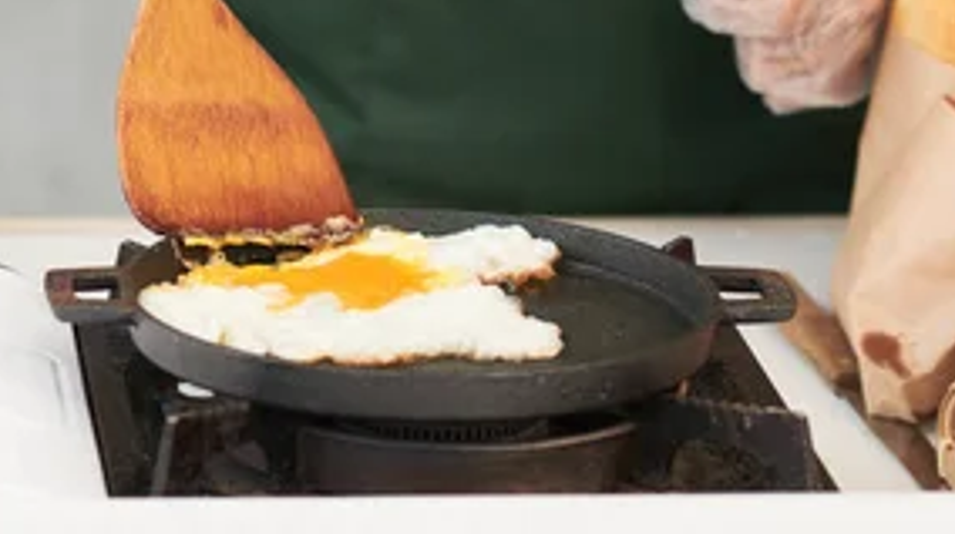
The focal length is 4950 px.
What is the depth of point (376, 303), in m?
2.055
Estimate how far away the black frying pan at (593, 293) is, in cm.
201.8
